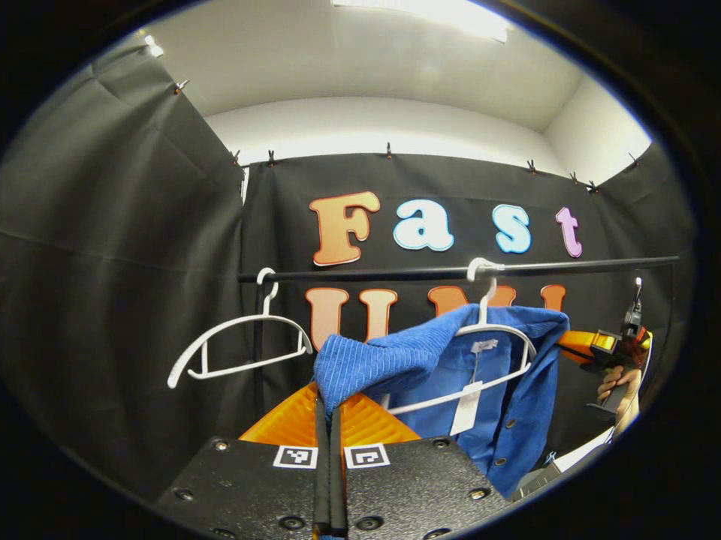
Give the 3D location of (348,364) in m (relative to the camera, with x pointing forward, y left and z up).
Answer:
(0.124, 0.006, -0.059)

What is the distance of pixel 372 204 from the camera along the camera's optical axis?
0.893m

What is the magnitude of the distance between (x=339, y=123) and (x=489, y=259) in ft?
5.274

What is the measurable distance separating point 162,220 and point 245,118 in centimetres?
190.8

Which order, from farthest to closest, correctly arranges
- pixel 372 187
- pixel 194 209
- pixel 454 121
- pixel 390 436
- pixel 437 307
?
1. pixel 454 121
2. pixel 372 187
3. pixel 437 307
4. pixel 194 209
5. pixel 390 436

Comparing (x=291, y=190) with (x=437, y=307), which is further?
(x=291, y=190)

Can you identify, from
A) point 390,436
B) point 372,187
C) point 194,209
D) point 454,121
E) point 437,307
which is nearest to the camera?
point 390,436

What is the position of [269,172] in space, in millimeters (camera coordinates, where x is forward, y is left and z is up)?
(971, 411, 523)

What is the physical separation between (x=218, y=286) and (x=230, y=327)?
0.176 metres

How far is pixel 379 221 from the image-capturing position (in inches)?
34.57

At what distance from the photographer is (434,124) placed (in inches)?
62.04

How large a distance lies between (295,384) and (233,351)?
307 mm

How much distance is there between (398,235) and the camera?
86.1 cm

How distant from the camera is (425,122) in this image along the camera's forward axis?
1576mm

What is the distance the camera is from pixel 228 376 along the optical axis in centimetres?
68.6

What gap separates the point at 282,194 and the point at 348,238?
1.217 feet

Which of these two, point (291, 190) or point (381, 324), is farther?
point (291, 190)

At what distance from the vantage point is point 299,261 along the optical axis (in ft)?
2.840

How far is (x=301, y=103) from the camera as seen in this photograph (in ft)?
5.264

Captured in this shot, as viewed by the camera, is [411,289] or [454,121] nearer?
[411,289]

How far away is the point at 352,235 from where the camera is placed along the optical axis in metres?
0.873

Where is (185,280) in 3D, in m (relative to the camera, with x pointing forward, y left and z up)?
(0.553, 0.499, -0.032)

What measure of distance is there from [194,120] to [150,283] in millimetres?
613
